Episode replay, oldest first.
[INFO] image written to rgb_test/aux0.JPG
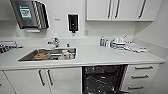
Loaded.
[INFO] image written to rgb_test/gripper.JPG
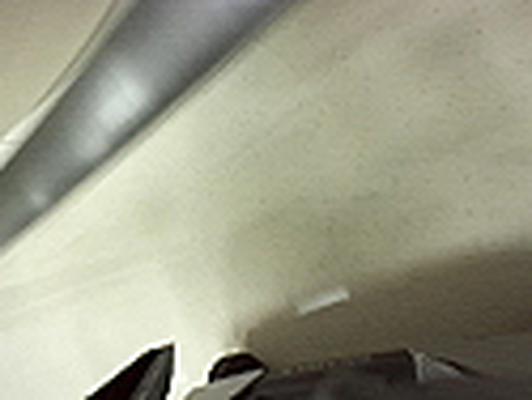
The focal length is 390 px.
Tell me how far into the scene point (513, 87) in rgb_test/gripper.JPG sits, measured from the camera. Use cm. 54.4 centimetres
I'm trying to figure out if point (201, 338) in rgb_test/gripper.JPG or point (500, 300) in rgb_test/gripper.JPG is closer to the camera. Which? Point (500, 300) in rgb_test/gripper.JPG
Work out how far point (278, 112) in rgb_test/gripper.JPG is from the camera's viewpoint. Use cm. 73.3 centimetres
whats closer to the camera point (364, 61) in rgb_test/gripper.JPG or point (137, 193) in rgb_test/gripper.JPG Point (364, 61) in rgb_test/gripper.JPG
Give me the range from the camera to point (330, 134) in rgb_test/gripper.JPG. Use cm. 69.0 centimetres
